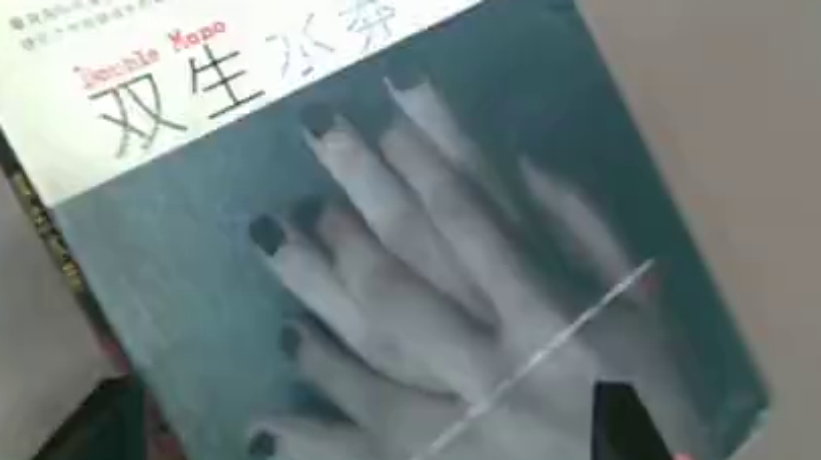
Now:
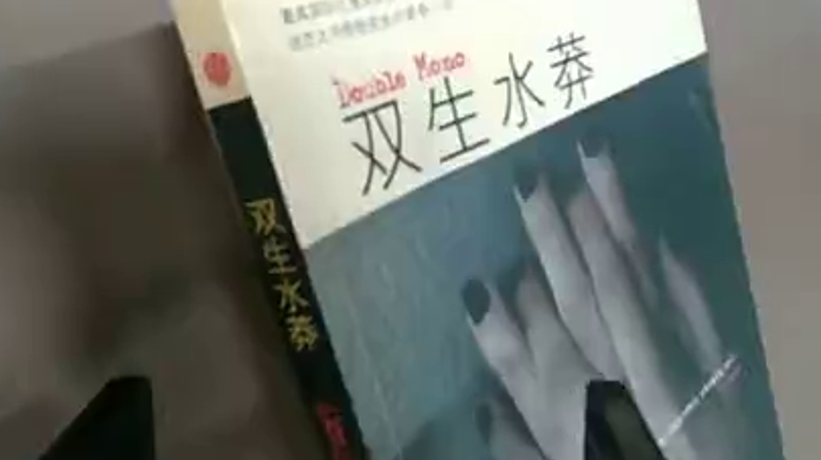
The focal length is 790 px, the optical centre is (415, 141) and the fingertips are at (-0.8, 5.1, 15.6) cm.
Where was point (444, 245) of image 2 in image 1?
[222, 190]
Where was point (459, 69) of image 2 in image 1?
[219, 36]
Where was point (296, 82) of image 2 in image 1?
[33, 75]
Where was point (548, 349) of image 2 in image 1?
[365, 271]
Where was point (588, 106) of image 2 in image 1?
[394, 43]
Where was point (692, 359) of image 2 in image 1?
[583, 267]
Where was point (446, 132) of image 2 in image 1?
[213, 92]
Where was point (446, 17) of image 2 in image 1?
out of view
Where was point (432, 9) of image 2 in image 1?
out of view
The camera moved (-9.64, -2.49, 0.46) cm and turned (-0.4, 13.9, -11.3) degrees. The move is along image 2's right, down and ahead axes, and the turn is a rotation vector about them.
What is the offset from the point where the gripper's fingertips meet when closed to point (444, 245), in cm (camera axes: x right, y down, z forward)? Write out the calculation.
In image 1: (222, 190)
Lens distortion: small
Without the rotation = (222, 190) rotated by (0.4, -13.9, 11.3) degrees = (-3, 126)
Parallax in x = -3 − 444 = -447 px
Pixels from centre = -3 − 415 = -418 px
Depth = (focal length × move right − pixels from centre × move ahead) / parallax = (790 × (-9.64) − (-418) × 0.46) / (-447) = (-7615.6 − (-192.28)) / (-447) = -7423.32 / (-447) = 16.6 cm
Right of the camera = (x − centre x) × depth / focal length = (444 − 415) × 16.6 / 790 = 0.6 cm
Down from the camera = (y − centre y) × depth / focal length = (245 − 141) × 16.6 / 790 = 2.2 cm
Offset = (right, down, depth) − fingertips = (0.6, 2.2, 16.6) − (-0.8, 5.1, 15.6) = (1.4, -2.9, 1.0) cm
If I closed now, would that point be between the fingertips? no
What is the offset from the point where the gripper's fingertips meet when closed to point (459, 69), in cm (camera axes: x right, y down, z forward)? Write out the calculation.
In image 1: (219, 36)
Lens distortion: small
Without the rotation = (219, 36) rotated by (0.4, -13.9, 11.3) degrees = (27, -40)
Parallax in x = 27 − 459 = -432 px
Pixels from centre = 27 − 415 = -388 px
Depth = (focal length × move right − pixels from centre × move ahead) / parallax = (790 × (-9.64) − (-388) × 0.46) / (-432) = (-7615.6 − (-178.48)) / (-432) = -7437.12 / (-432) = 17.2 cm
Right of the camera = (x − centre x) × depth / focal length = (459 − 415) × 17.2 / 790 = 1.0 cm
Down from the camera = (y − centre y) × depth / focal length = (69 − 141) × 17.2 / 790 = -1.6 cm
Offset = (right, down, depth) − fingertips = (1.0, -1.6, 17.2) − (-0.8, 5.1, 15.6) = (1.8, -6.7, 1.6) cm
If I closed now, would that point be between the fingertips? no
